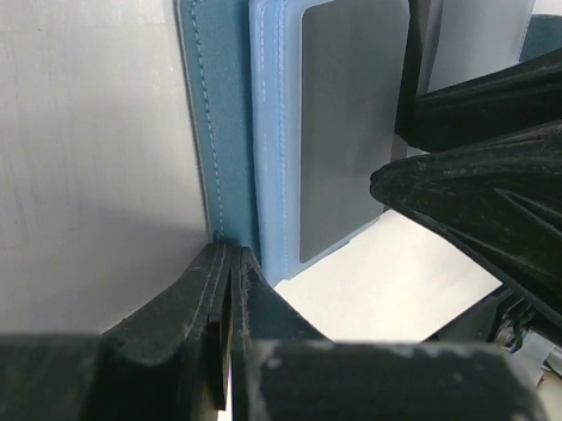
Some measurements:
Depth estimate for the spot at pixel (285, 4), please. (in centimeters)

Approximately 11.2 cm.

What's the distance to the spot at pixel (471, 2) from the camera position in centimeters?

Maybe 16.9 cm.

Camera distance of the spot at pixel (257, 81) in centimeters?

Roughly 12.2 cm.

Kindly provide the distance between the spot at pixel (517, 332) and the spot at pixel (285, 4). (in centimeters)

About 46.3 cm.

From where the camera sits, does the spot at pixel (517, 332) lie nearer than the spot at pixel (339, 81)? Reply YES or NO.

NO

